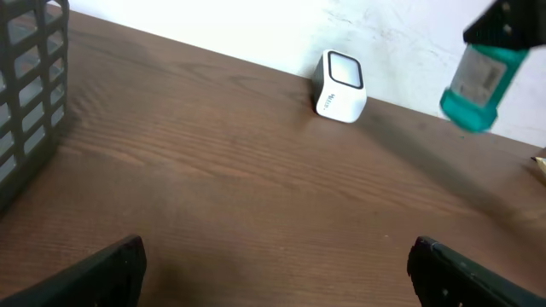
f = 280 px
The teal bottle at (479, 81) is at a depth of 33 cm.
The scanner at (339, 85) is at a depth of 48 cm.
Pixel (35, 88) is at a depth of 20 cm.
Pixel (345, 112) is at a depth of 51 cm.
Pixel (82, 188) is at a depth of 26 cm.
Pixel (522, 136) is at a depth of 80 cm.
